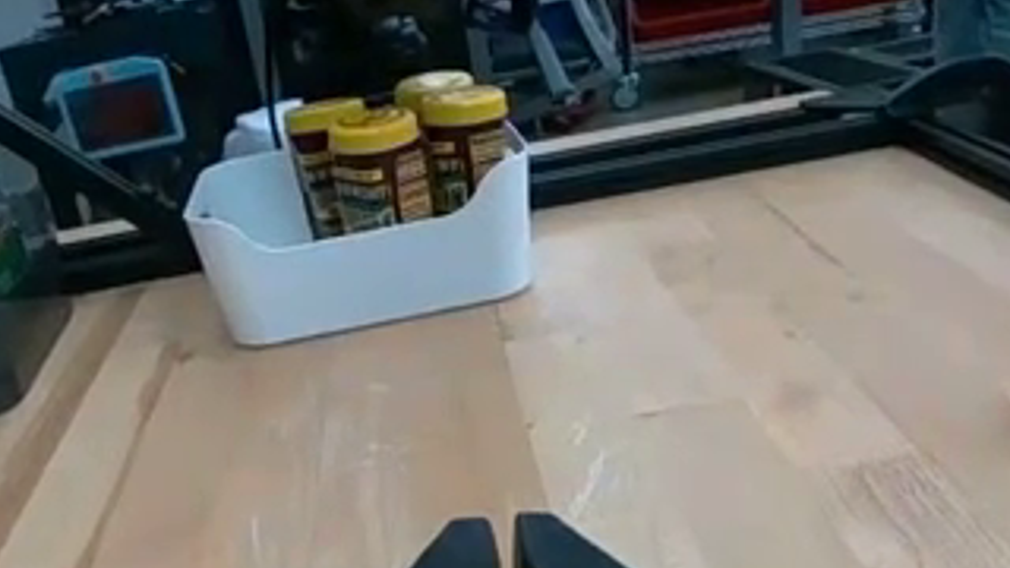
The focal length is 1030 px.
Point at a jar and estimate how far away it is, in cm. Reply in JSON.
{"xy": [380, 146], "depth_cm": 54.6}
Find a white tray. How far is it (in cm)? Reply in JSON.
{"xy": [298, 285], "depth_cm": 57.0}
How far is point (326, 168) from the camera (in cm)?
58.7
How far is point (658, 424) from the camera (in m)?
0.437
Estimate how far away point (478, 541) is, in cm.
10.2
